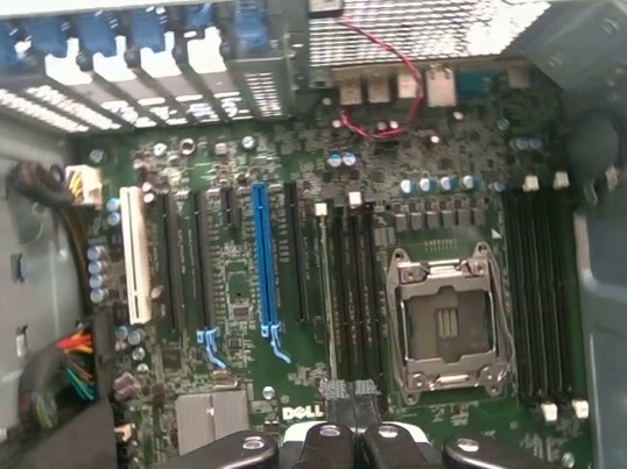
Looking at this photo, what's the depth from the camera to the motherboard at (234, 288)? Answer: 31 centimetres
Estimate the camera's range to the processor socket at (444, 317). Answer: 31 centimetres
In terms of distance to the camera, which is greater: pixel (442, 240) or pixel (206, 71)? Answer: pixel (442, 240)
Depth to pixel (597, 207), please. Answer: 29 centimetres
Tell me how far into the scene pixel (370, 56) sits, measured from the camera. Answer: 26 centimetres
